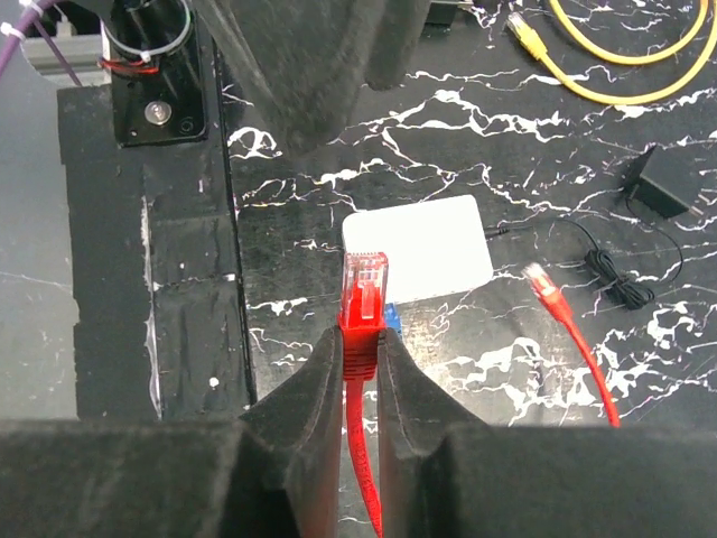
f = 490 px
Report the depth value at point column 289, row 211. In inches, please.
14.9 in.
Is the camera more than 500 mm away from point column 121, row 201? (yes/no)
No.
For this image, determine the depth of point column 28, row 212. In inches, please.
14.4 in.
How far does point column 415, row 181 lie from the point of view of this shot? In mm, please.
391 mm.
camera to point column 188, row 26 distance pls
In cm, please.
38.6 cm.
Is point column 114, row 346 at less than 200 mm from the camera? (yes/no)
No.
